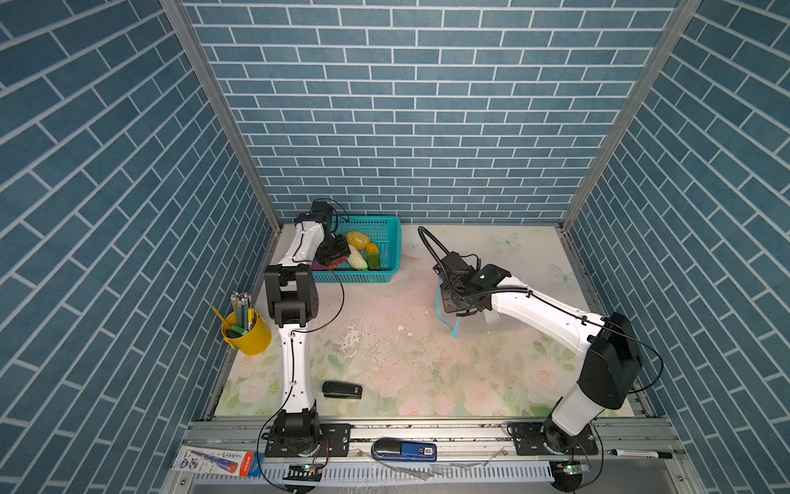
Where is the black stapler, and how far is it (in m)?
(331, 389), 0.799 m
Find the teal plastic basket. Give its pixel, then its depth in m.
(386, 231), 1.144 m
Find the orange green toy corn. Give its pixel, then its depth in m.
(372, 253), 1.083 m
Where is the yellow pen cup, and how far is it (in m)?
(257, 340), 0.824 m
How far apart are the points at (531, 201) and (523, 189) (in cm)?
7.3
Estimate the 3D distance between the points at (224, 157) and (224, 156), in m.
0.005
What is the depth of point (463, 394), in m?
0.826
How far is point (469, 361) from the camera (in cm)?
88.5
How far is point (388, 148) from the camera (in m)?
1.003
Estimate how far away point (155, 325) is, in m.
0.677
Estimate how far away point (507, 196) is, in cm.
116.1
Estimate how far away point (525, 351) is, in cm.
90.8
